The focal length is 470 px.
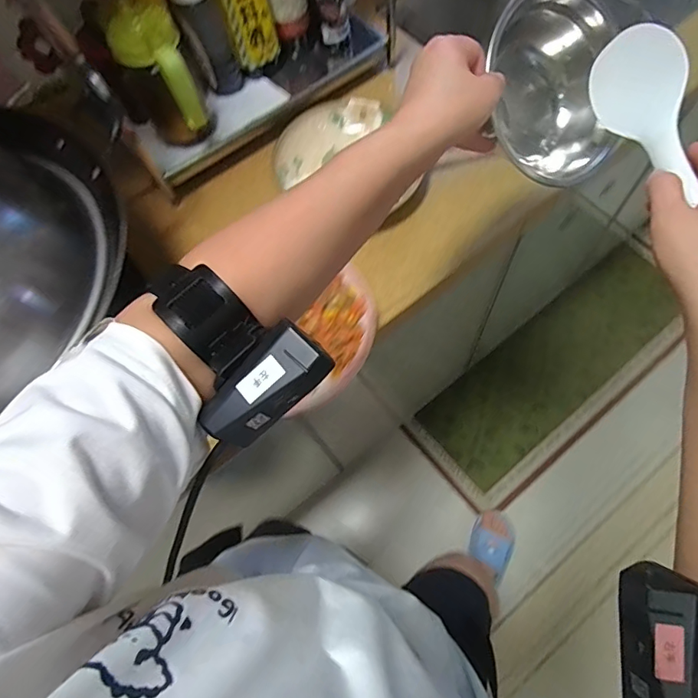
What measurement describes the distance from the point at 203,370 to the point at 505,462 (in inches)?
46.27

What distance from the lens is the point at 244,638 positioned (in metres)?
0.22

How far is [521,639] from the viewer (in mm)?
1105

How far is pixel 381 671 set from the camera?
0.790 feet

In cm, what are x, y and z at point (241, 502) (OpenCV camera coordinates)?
(-27.1, 39.2, 120.8)

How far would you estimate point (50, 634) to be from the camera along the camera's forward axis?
0.17 m

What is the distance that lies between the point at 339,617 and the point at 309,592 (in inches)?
0.90

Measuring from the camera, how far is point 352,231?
0.932 ft

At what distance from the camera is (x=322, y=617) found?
275 millimetres

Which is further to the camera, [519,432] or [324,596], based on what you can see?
[519,432]

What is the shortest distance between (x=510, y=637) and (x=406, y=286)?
1.00 metres

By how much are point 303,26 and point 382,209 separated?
1.823ft

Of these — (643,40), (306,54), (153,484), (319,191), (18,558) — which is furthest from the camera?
(306,54)

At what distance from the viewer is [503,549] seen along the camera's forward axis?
1.11 meters

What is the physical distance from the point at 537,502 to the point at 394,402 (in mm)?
464

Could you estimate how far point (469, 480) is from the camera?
1.25 meters

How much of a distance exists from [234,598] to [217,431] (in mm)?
85

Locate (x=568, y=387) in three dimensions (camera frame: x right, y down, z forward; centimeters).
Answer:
(64.2, 11.3, 133.6)

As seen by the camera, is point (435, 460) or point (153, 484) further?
point (435, 460)

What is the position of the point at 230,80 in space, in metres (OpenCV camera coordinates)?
(-0.166, -0.380, 0.674)

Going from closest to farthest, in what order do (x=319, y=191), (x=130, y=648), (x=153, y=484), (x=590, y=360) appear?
(x=130, y=648)
(x=153, y=484)
(x=319, y=191)
(x=590, y=360)

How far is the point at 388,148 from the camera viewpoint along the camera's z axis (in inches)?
11.02

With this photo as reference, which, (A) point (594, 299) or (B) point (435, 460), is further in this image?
(A) point (594, 299)
